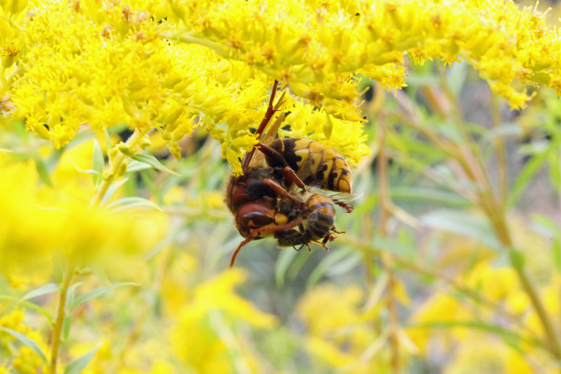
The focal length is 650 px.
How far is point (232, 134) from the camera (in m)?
0.124
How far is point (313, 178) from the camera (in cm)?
14.1
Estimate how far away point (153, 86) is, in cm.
11.6
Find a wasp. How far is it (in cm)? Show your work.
Position in the image: (262, 189)
Endpoints: (232, 265), (276, 82)
Apparent size = sqrt((276 - 232)^2 + (265 - 82)^2) = 188 px
Real size: about 3.9 cm
Distance = focal length * real size / apparent size = 650 * 3.9 / 188 = 13.5 cm
